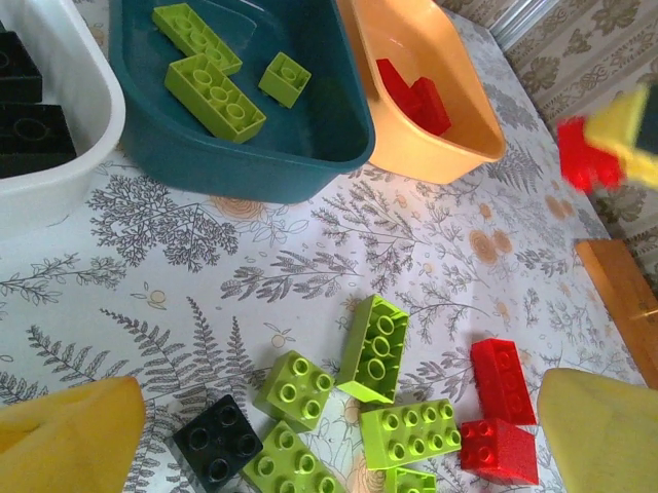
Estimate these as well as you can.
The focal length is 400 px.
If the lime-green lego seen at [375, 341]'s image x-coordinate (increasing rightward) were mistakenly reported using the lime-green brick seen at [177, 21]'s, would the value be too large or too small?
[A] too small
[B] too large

A

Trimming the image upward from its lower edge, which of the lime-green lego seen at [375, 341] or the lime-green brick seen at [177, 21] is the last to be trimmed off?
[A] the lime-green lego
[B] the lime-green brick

B

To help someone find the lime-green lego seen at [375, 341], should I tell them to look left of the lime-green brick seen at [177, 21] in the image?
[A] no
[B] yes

A

